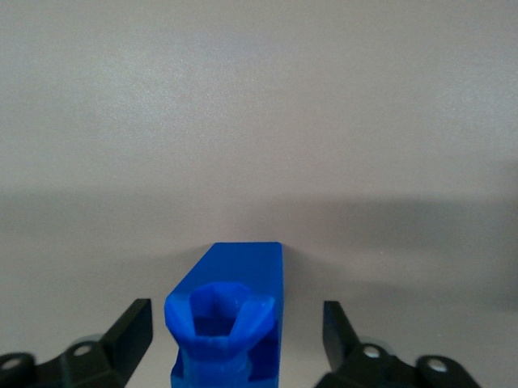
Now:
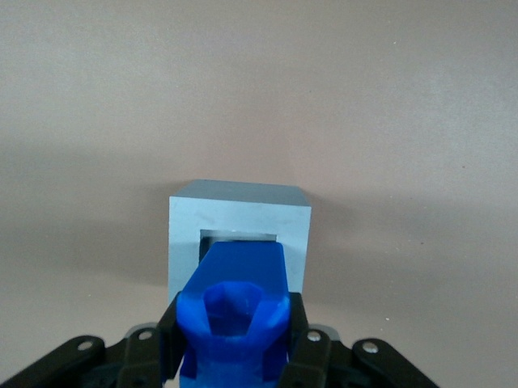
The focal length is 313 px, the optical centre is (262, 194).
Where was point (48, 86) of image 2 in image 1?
[394, 32]
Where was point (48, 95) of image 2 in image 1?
[395, 46]
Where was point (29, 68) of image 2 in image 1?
[369, 11]
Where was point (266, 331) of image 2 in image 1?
moved
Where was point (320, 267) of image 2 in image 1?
out of view
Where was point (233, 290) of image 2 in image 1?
moved
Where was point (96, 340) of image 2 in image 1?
on the gripper
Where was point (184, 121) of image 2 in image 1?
out of view
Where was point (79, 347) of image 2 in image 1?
on the gripper
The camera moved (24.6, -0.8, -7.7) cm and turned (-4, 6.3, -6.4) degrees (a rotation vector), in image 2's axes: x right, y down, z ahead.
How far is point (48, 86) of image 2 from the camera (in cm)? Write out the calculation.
Same point in image 1: (394, 32)
Lens distortion: small
With the camera's turn undone = (394, 32) rotated by (4, -6.3, 6.4) degrees = (377, 25)
Parallax in x = 377 − 48 = 329 px
Pixels from centre = 377 − 262 = 115 px
Depth = (focal length × move right − pixels from centre × move ahead) / parallax = (313 × 24.6 − 115 × (-7.7)) / 329 = (7699.8 − (-885.5)) / 329 = 8585.3 / 329 = 26.1 cm
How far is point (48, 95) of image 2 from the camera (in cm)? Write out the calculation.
Same point in image 1: (395, 46)
Lens distortion: small
With the camera's turn undone = (395, 46) rotated by (4, -6.3, 6.4) degrees = (376, 39)
Parallax in x = 376 − 48 = 328 px
Pixels from centre = 376 − 262 = 114 px
Depth = (focal length × move right − pixels from centre × move ahead) / parallax = (313 × 24.6 − 114 × (-7.7)) / 328 = (7699.8 − (-877.8)) / 328 = 8577.6 / 328 = 26.2 cm
